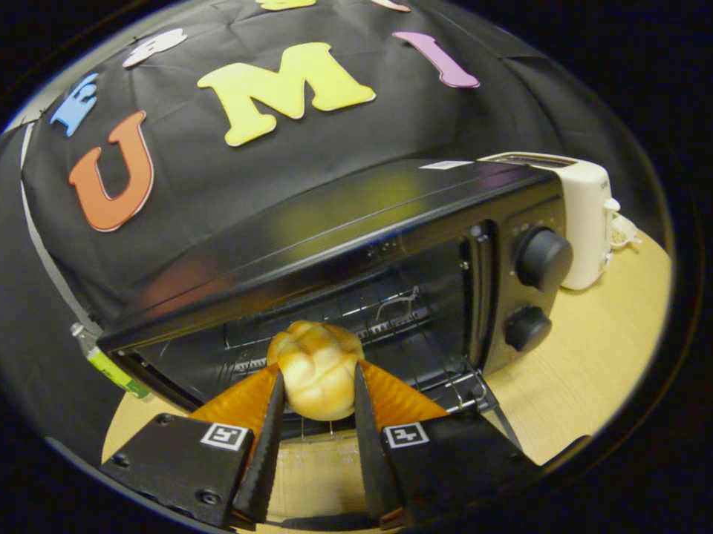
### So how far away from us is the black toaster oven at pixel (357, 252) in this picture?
3.4 in

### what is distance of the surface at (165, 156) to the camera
13.4 in

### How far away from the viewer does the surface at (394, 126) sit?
16.5 in

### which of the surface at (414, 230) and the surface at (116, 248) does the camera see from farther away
the surface at (116, 248)

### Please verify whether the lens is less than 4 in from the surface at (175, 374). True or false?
false

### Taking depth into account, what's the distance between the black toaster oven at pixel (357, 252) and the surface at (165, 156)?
21.1 in

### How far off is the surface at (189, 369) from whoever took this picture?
6.3 in

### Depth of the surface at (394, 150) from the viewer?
17.0 in

